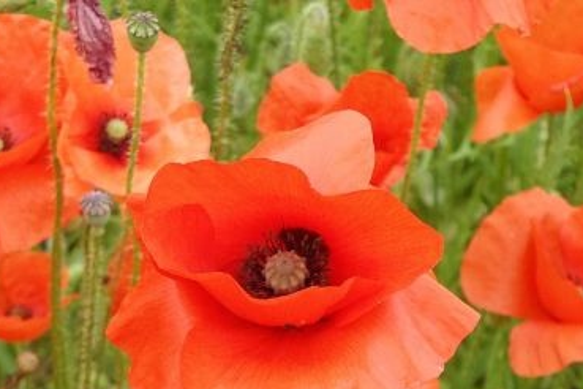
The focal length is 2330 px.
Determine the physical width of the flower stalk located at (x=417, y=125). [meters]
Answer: 0.002 m
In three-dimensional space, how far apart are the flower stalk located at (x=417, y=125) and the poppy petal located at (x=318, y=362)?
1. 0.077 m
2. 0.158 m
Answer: 2
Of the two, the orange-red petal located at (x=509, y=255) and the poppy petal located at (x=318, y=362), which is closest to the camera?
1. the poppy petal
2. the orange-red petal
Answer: 1
